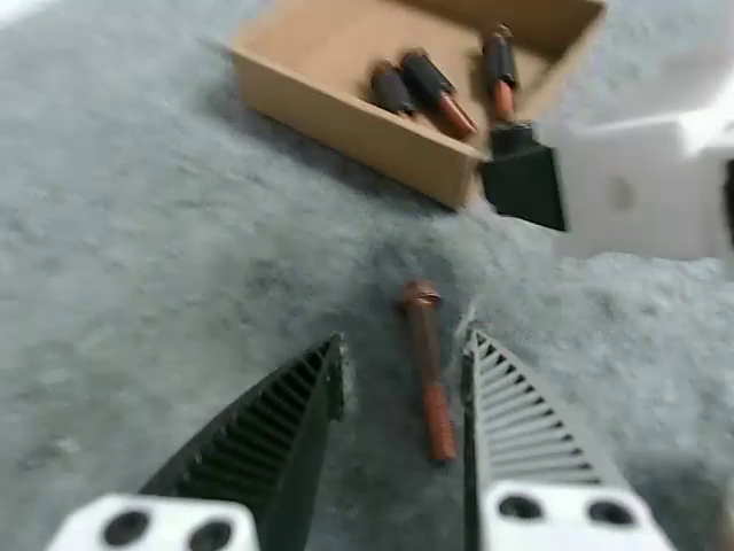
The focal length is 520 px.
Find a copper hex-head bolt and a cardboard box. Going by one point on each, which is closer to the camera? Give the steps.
Copper hex-head bolt: pixel (421, 299), depth ≈ 22.0 cm
Cardboard box: pixel (304, 57), depth ≈ 32.2 cm
Depths: 22.0 < 32.2
Closer: copper hex-head bolt
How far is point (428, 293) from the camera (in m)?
0.22
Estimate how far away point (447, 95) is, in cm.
28.5
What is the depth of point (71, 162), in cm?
28.4
